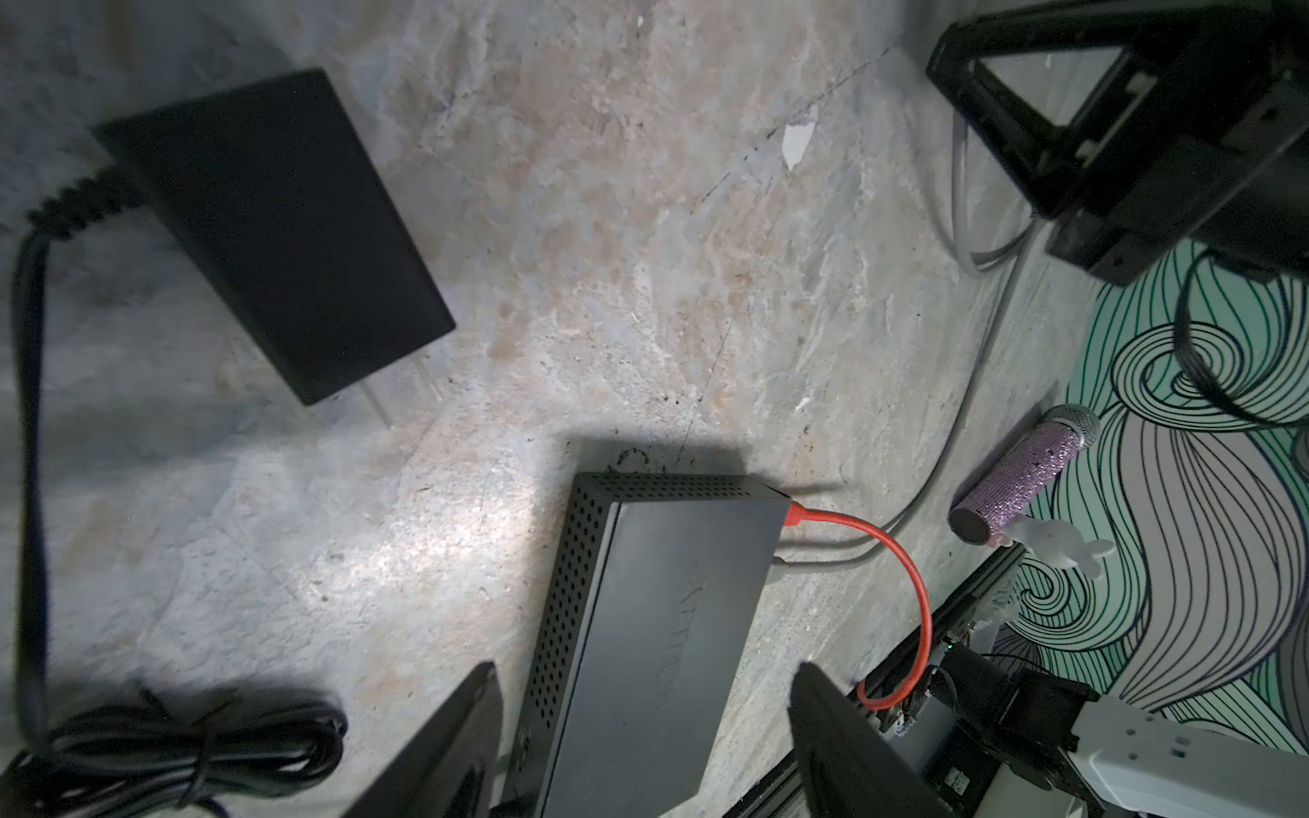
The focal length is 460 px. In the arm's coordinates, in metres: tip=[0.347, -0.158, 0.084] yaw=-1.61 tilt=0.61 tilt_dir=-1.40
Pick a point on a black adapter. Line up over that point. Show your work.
Black adapter: pixel (283, 227)
Going straight down, the gripper lands at: (507, 512)
Offset right in the picture ≈ -0.043 m
Offset up in the picture ≈ 0.082 m
Picture right, in the arm's axes = (cos(yaw), sin(yaw)) = (cos(-1.61), sin(-1.61)) = (-0.039, -0.999)
Picture up, in the arm's axes = (-sin(yaw), cos(yaw)) = (0.999, -0.039)
Move = offset right * picture right + offset up * picture up = -0.043 * (-0.039, -0.999) + 0.082 * (0.999, -0.039) = (0.084, 0.040) m
New position = tip + move = (0.347, -0.158) + (0.084, 0.040) = (0.431, -0.118) m
Length of the move = sqrt(0.084^2 + 0.040^2) = 0.093 m
Lined up before moving (within 0.02 m)? 0.093 >= 0.02, so no
